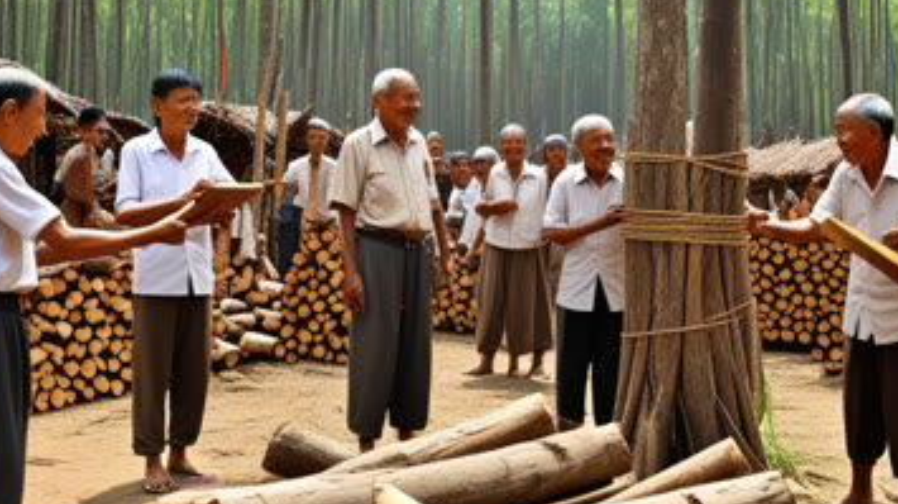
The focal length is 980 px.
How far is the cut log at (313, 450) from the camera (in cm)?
315.0
